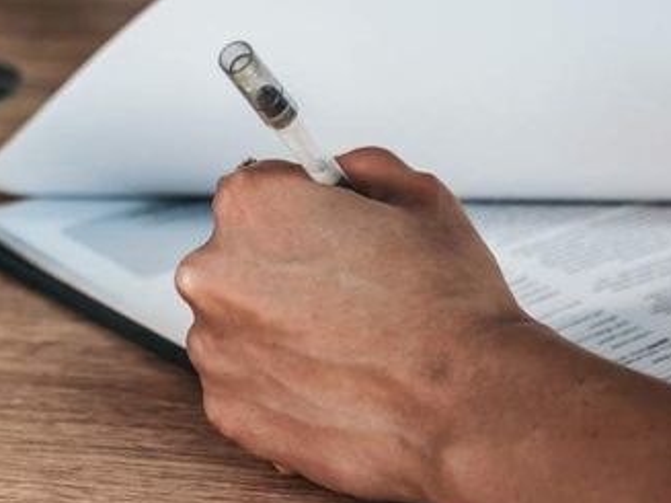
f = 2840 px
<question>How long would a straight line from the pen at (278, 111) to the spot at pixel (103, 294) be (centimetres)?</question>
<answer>12.2 cm.</answer>
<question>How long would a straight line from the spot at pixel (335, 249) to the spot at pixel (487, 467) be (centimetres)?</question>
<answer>9.6 cm.</answer>
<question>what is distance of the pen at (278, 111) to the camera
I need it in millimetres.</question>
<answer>865 mm.</answer>
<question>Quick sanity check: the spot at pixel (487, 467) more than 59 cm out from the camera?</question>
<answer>Yes.</answer>
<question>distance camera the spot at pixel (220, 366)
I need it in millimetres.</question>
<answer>855 mm.</answer>
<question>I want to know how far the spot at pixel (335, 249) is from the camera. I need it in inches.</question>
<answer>33.5 in.</answer>
